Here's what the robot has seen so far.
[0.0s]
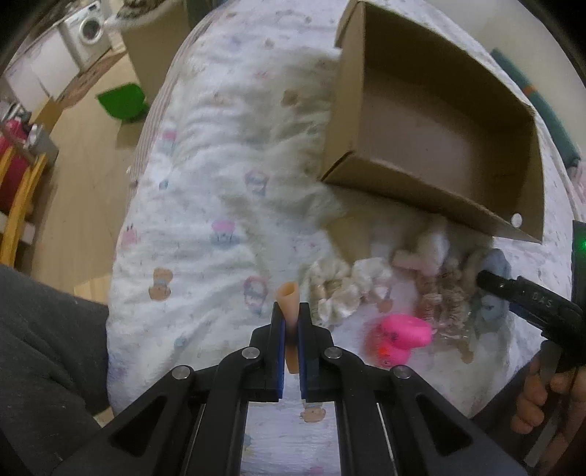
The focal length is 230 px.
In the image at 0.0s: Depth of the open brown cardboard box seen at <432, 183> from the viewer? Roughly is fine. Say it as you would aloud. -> One hundred twenty-seven millimetres
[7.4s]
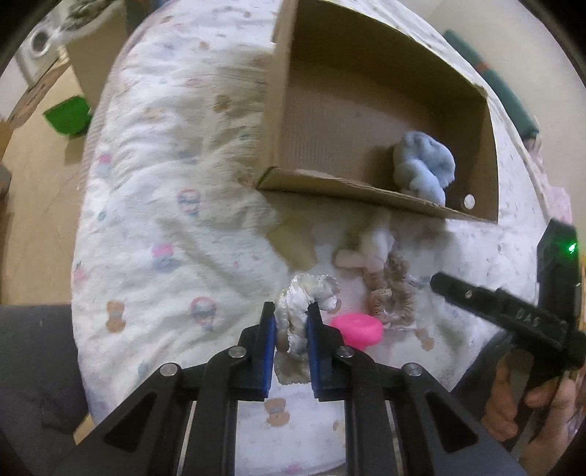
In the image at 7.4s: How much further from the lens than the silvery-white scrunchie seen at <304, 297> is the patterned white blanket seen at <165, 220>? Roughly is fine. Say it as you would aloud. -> Forty-three millimetres
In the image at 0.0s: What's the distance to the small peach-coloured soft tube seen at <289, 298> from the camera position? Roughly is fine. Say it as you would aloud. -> One hundred five millimetres
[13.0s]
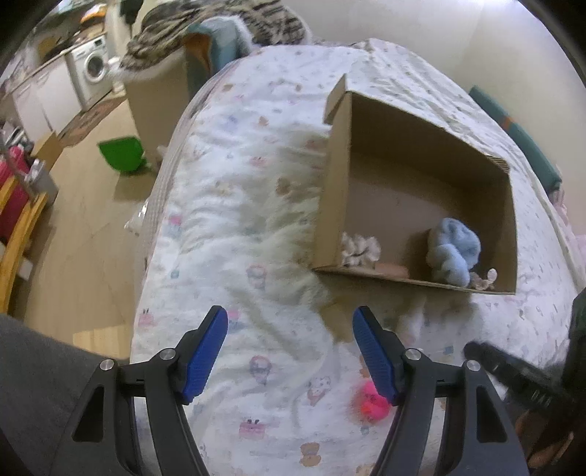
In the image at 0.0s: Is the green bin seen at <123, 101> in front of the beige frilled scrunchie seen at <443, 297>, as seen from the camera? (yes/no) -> No
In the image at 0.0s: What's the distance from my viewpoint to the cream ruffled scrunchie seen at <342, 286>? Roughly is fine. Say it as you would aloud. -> One hundred sixty-one millimetres
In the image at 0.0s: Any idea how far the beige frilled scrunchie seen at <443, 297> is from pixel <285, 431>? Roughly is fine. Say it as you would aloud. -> One hundred eighty-five millimetres
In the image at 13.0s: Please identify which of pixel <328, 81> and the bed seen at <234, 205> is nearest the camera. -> The bed seen at <234, 205>
